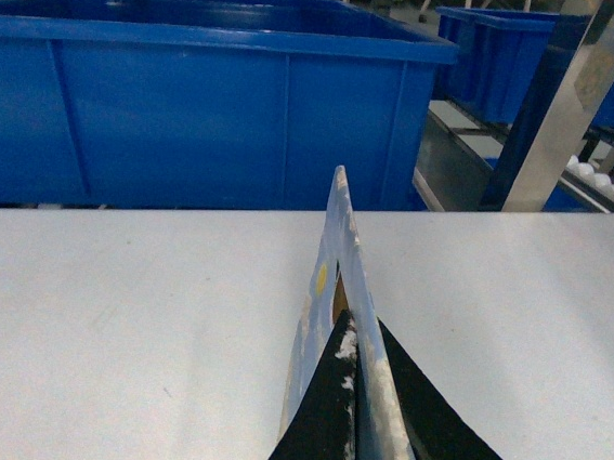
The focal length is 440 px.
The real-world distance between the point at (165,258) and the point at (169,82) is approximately six inches.
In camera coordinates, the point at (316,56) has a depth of fourteen inches.
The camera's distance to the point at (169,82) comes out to fifteen inches.
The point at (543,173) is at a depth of fourteen inches.
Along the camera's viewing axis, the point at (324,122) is sixteen inches out.
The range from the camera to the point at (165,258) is thirteen inches.
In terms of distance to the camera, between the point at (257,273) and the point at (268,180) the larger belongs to the point at (268,180).
